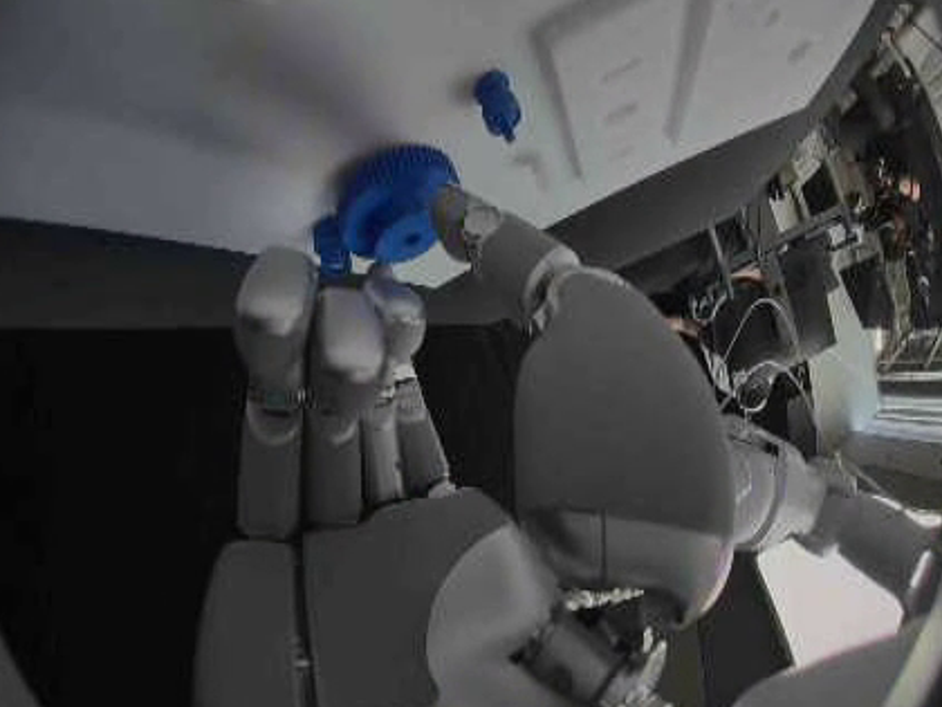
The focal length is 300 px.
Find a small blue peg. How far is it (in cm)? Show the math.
Location: (501, 102)
Endpoints: (486, 73), (512, 143)
Size in the image = sqrt((512 - 486)**2 + (143 - 73)**2) = 75 px
Real size ~ 2.3 cm
Depth = focal length * real size / size in the image = 300 * 2.3 / 75 = 9.2 cm
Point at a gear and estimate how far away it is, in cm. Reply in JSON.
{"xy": [391, 200], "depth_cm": 12.2}
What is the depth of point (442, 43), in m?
0.079
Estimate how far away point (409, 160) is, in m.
0.114
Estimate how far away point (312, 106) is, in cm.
8.4
